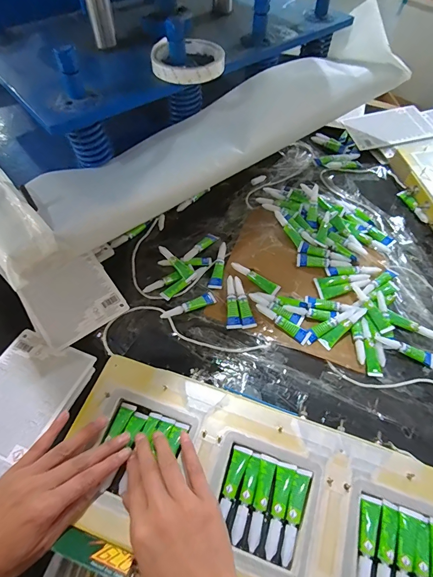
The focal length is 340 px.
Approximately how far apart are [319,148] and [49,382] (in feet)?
2.13

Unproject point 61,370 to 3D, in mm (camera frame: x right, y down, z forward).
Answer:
(-199, 105, 440)

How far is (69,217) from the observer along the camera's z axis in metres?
0.38

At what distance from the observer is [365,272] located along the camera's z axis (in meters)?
0.52

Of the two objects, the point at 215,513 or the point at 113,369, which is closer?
the point at 215,513

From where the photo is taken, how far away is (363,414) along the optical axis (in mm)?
419

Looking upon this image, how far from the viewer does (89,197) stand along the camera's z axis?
0.39 meters

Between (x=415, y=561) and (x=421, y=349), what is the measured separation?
244mm

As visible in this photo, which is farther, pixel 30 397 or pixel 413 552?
pixel 30 397

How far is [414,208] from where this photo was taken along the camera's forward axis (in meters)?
0.61

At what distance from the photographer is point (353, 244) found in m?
0.54

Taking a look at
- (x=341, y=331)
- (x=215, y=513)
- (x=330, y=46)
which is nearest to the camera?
(x=215, y=513)

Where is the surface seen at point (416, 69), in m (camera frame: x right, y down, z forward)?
(1.163, -1.275, 1.997)

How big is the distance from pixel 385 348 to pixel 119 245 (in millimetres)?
426

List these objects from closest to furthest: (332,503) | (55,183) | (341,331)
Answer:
(332,503) → (55,183) → (341,331)

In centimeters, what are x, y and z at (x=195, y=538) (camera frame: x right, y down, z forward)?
(-1.7, 20.2, 27.7)

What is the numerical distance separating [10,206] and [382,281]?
49.9cm

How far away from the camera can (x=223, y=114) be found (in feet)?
1.49

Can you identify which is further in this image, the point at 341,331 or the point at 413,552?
the point at 341,331

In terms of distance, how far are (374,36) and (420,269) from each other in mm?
369

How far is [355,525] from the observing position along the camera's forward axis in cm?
32.9

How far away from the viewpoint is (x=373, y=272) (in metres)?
0.52

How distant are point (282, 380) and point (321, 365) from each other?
57mm
